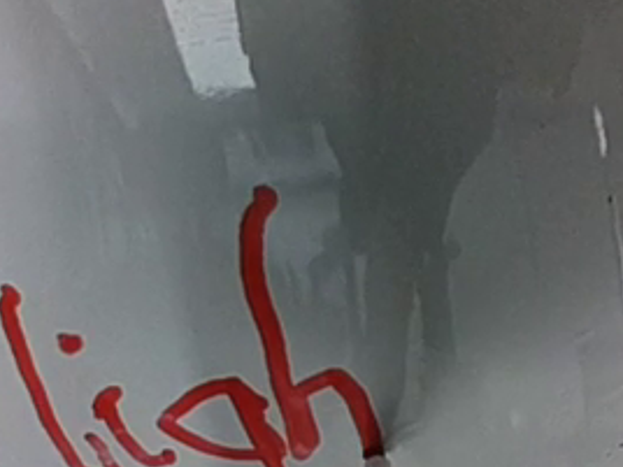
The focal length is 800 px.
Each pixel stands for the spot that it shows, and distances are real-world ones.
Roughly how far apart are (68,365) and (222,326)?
3.1cm

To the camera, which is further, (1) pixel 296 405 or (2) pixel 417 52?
(1) pixel 296 405

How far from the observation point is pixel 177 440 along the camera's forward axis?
14.4cm

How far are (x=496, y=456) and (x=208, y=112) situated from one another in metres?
0.080

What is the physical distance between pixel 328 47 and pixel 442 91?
0.015 metres

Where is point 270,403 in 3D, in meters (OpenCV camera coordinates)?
(-0.007, 0.029, 0.136)

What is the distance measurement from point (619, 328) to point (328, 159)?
0.175 feet

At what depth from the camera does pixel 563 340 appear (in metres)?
0.121

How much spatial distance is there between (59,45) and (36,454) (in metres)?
0.088

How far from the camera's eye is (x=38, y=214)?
11.7 centimetres

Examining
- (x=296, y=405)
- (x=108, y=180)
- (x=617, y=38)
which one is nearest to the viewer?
(x=617, y=38)

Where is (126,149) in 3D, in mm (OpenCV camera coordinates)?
(-26, -12, 110)

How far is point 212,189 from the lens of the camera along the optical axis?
0.367ft

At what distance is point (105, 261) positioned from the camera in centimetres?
12.1

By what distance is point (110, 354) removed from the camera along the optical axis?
0.133 metres

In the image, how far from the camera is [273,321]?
0.125 metres

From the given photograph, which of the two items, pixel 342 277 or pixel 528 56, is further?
pixel 342 277

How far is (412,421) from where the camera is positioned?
0.134 meters

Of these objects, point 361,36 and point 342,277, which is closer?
point 361,36

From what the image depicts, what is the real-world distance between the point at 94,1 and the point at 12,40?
1.4 centimetres

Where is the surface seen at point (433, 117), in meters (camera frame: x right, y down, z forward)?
(0.016, -0.015, 0.102)

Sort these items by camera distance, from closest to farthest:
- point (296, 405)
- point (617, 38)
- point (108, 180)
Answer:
1. point (617, 38)
2. point (108, 180)
3. point (296, 405)

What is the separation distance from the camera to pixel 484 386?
5.04 inches
